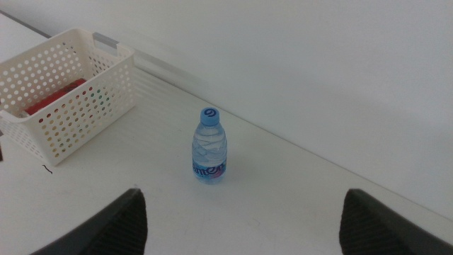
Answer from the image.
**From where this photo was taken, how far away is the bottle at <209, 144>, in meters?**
around 0.543 m

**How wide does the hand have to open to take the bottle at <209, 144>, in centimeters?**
around 6.1 cm

